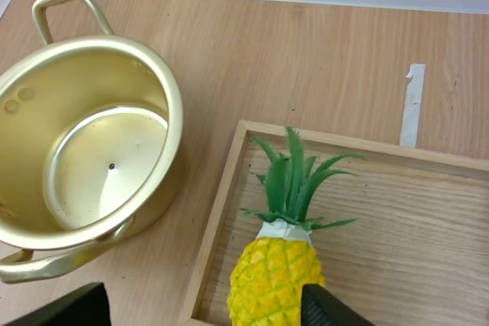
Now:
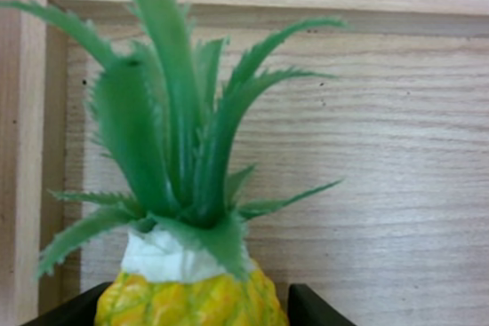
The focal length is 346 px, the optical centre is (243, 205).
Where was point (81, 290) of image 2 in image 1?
[223, 260]
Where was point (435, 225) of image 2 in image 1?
[421, 269]
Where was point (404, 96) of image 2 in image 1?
[410, 198]
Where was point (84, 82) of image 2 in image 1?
[249, 165]
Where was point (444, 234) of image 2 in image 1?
[425, 276]
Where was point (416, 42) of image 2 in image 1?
[420, 172]
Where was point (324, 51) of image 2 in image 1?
[369, 169]
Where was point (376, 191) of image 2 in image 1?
[388, 243]
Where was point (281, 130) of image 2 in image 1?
[340, 203]
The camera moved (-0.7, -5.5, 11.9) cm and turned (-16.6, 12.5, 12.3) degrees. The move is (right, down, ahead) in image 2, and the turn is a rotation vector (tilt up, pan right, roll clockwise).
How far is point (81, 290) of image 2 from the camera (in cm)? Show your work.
Same point in image 1: (223, 260)
Lens distortion: small
Corrected for the turn = (223, 260) rotated by (16.6, -12.5, -12.3) degrees = (147, 171)
Disparity in y = 171 - 290 = -119 px
Pixels from centre = 171 - 205 = -34 px
Depth = (focal length * move down - pixels from centre * move ahead) / disparity = (346 * (-5.5) - (-34) * 11.9) / (-119) = (-1903 - (-404.6)) / (-119) = -1498.4 / (-119) = 12.6 cm
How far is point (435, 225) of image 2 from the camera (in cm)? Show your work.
Same point in image 1: (421, 269)
Lens distortion: small
Corrected for the turn = (421, 269) rotated by (16.6, -12.5, -12.3) degrees = (333, 139)
Disparity in x = 333 - 435 = -102 px
Pixels from centre = 333 - 243 = 90 px
Depth = (focal length * move right - pixels from centre * move ahead) / disparity = (346 * (-0.7) - 90 * 11.9) / (-102) = (-242.2 - 1071) / (-102) = -1313.2 / (-102) = 12.9 cm
